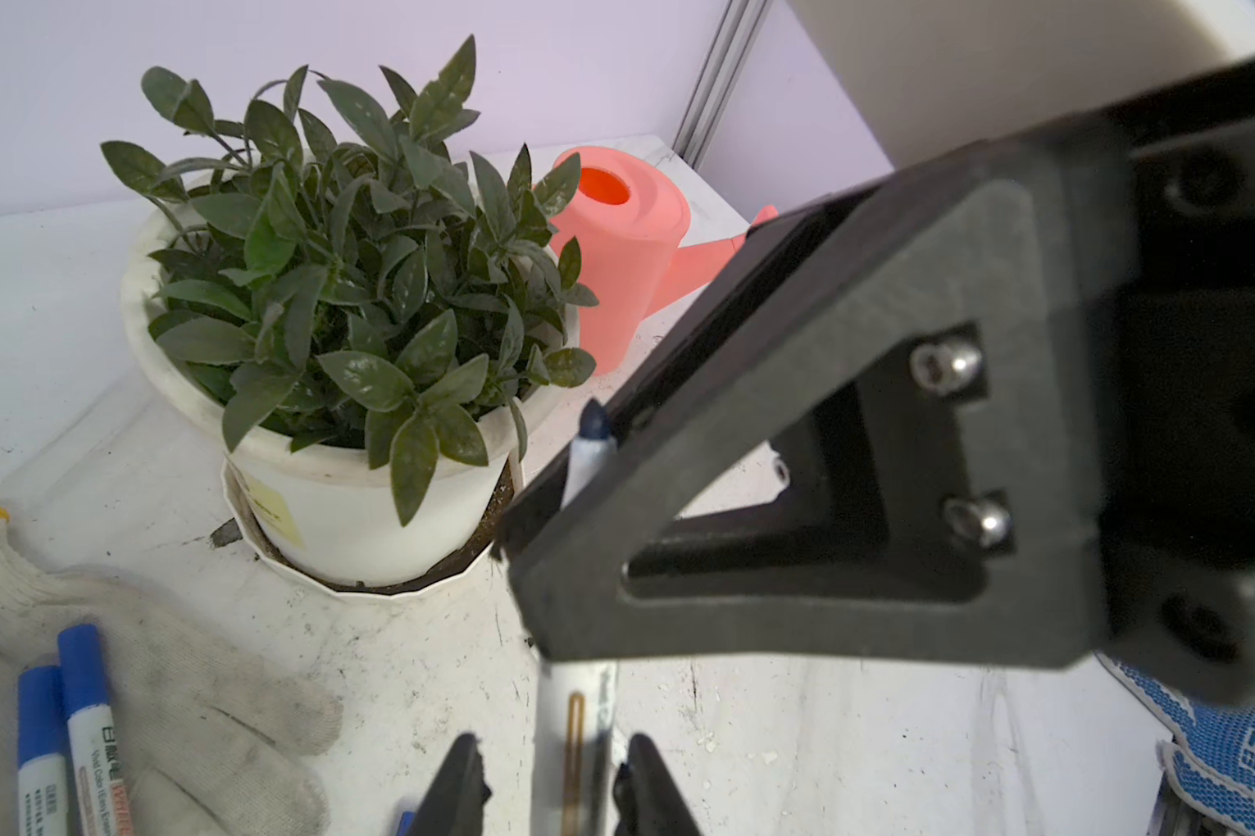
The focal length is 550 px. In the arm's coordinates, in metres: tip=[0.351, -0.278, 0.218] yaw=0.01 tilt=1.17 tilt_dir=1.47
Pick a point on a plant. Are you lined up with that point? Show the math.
Plant: pixel (366, 293)
Going straight down, the gripper lands at: (554, 772)
Error right in the image ≈ -0.056 m
Error up in the image ≈ 0.127 m
Image right, in the arm's axes = (cos(yaw), sin(yaw)) = (cos(0.01), sin(0.01)) = (1.000, 0.010)
Image up, in the arm's axes = (-sin(yaw), cos(yaw)) = (-0.010, 1.000)
Move = error right × image right + error up × image up = -0.056 × (1.000, 0.010) + 0.127 × (-0.010, 1.000) = (-0.057, 0.126) m
Target = tip + move = (0.351, -0.278) + (-0.057, 0.126) = (0.294, -0.152) m
Length of the move = √((-0.057)² + 0.126²) = 0.138 m
Lined up (within 0.02 m)? 0.138 ≥ 0.02, so no
